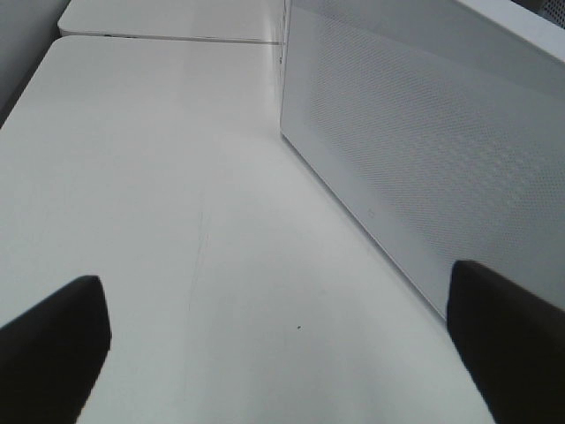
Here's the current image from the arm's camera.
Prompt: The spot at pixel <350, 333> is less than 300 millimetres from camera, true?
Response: no

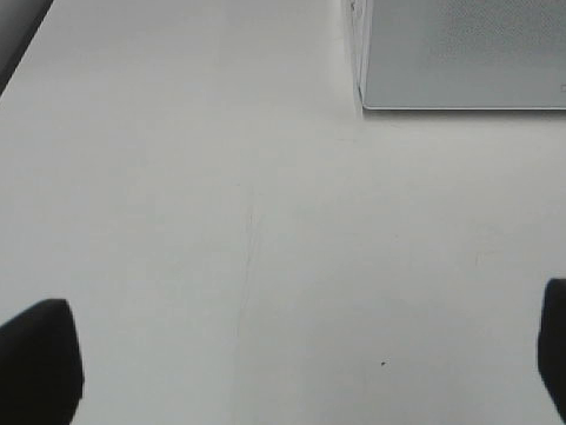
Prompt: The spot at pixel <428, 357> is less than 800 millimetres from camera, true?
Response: yes

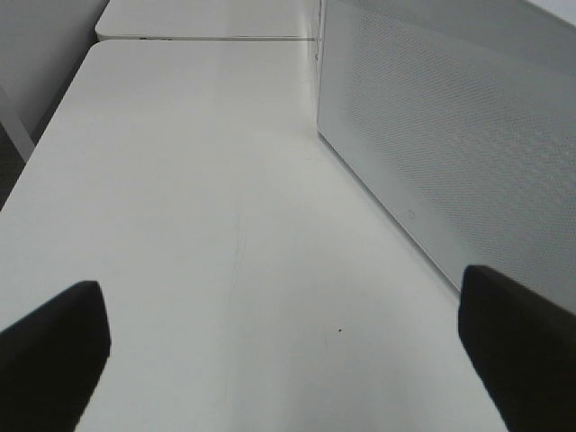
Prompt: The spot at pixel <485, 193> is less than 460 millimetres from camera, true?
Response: yes

